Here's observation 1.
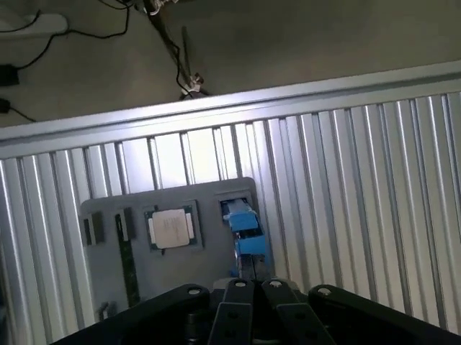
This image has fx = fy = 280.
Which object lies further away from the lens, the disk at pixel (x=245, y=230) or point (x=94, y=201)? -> point (x=94, y=201)
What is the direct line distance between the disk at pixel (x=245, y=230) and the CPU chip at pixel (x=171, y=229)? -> 15.8 cm
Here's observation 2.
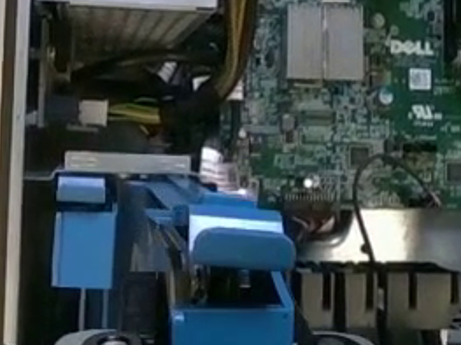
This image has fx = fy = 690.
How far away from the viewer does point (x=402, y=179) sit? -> 41.3 cm
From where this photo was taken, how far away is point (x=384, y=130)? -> 40.9 cm
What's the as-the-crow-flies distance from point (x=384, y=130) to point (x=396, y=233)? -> 6.0 cm
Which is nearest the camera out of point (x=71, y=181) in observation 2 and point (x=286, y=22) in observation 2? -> point (x=71, y=181) in observation 2
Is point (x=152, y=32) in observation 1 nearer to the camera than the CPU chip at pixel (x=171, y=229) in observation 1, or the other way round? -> the CPU chip at pixel (x=171, y=229) in observation 1
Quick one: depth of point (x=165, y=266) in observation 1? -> 33.0 cm
